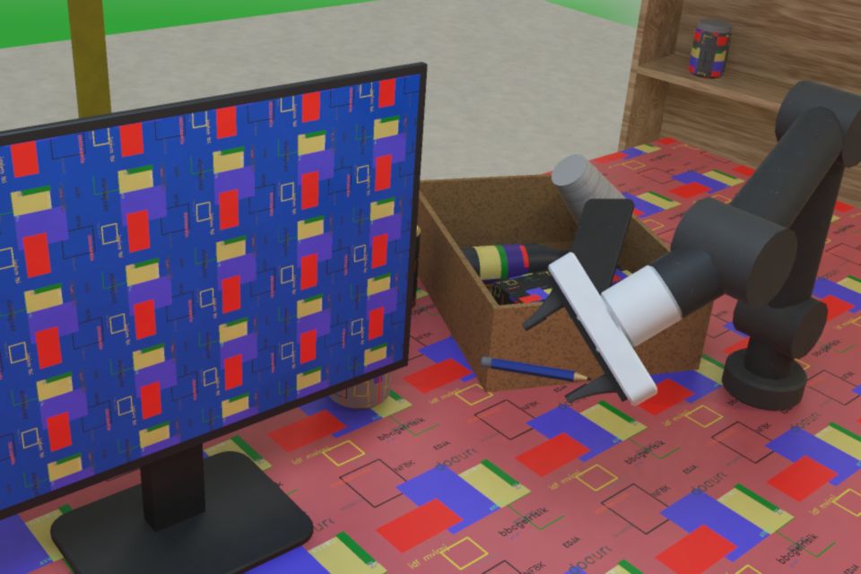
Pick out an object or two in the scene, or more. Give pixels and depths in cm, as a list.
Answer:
- monitor (197,305): 93.1 cm
- phone (602,238): 139.5 cm

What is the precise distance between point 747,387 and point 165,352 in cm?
73.6

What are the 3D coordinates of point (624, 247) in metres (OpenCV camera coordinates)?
(0.288, -0.058, 1.541)

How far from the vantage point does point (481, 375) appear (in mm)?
1308

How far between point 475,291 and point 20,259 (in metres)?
0.625

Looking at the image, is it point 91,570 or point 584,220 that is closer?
point 91,570

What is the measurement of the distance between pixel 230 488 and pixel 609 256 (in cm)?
58.5

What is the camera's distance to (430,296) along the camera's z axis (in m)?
1.502

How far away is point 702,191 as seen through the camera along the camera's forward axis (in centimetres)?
193.8

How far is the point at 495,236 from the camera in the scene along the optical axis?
1.656m

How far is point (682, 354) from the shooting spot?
135.8 cm

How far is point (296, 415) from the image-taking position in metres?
1.228

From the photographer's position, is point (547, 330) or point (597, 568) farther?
point (547, 330)

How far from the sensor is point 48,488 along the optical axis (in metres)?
0.908

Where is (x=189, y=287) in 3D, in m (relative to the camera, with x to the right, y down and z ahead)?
(-0.213, 0.000, 0.917)

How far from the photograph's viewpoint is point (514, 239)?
167.0 centimetres

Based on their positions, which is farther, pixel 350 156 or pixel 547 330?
pixel 547 330

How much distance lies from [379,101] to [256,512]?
17.04 inches
